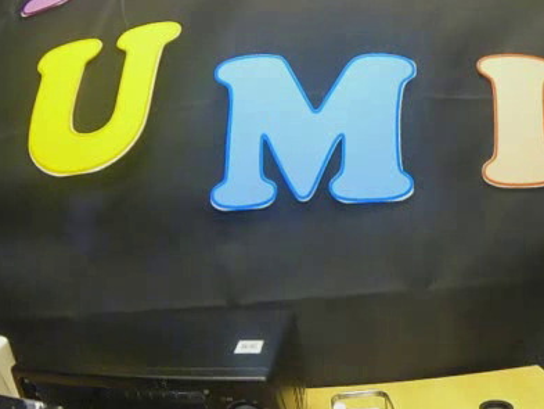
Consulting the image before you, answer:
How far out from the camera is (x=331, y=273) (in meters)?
0.681

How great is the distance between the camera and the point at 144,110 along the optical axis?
2.449ft

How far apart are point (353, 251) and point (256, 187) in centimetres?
19.1

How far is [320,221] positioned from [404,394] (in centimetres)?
33.9

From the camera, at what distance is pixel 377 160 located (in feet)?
2.207

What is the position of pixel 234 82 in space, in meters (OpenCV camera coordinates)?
(-0.079, -0.224, 0.719)

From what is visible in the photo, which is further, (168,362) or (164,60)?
(164,60)

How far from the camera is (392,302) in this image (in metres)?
0.664

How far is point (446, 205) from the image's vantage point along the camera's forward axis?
0.655m

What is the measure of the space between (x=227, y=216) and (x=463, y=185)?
1.244 feet

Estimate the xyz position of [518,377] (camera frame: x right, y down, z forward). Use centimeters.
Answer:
(39.2, 32.9, 59.5)

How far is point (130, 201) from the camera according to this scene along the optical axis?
0.746 m

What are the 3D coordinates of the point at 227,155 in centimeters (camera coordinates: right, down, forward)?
(-7.6, -8.7, 71.3)

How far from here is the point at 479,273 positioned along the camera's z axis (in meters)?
0.642

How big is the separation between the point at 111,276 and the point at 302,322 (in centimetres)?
35.9

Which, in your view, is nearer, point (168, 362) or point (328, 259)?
point (168, 362)

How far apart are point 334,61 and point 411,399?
2.040 ft

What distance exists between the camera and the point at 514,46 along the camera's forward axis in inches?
25.53

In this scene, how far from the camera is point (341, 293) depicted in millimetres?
676

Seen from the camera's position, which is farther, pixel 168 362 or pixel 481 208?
pixel 481 208

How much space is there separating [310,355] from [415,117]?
463 mm
